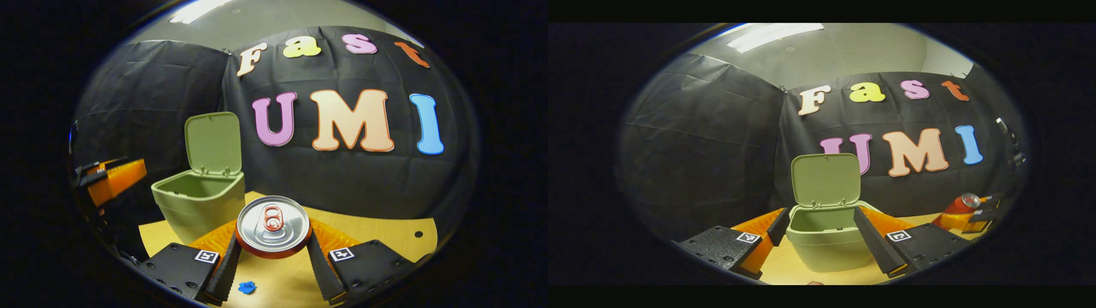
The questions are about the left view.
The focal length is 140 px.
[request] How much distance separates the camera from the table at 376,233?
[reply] It's 0.36 meters away.
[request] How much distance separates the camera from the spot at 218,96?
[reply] It's 0.92 meters away.
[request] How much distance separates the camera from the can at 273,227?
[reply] It's 0.11 meters away.
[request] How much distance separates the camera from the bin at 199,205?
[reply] It's 0.18 meters away.
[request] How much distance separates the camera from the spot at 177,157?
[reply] It's 0.78 meters away.
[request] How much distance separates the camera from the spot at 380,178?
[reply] It's 0.44 meters away.
